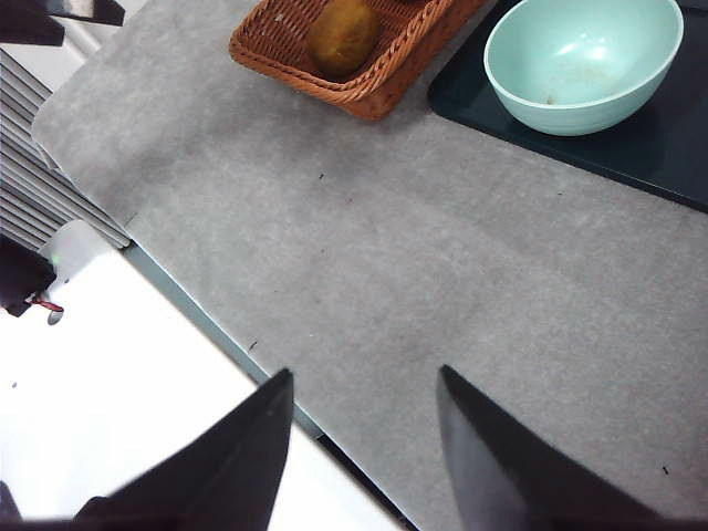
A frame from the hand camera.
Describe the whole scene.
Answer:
A gripper with two dark fingers hovers over a mostly empty grey surface. Near the top are a pale green bowl on a dark tray and a brown basket holding a rounded yellowish-brown item. A bright white area lies beyond the surface's edge at the lower left.
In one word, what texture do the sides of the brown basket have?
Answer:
Woven
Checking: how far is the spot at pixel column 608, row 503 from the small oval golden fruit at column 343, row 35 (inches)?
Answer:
~17.2 in.
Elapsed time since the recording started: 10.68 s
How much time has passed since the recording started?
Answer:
10.68 seconds have passed since the recording started.
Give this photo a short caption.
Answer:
Bowl and basket on a grey tabletop
